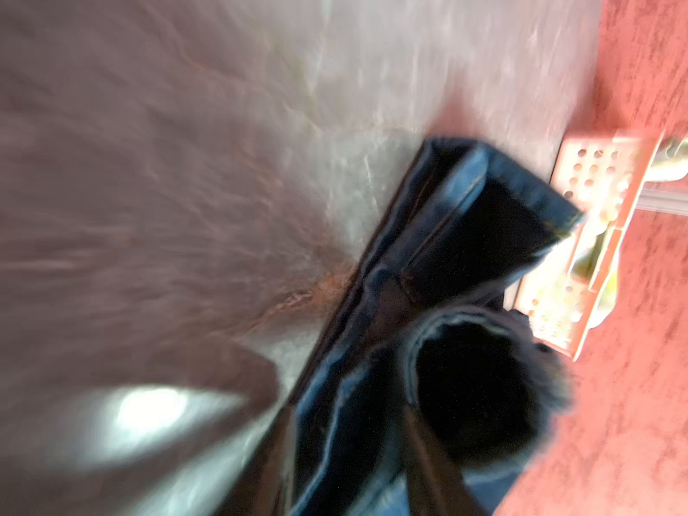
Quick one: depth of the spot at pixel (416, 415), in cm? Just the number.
8.6
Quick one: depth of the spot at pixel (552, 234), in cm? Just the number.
10.6
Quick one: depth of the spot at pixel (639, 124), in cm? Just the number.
46.4
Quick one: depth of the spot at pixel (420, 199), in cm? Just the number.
12.7
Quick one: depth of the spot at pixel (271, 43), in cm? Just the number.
6.7
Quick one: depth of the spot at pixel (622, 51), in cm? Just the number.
36.8
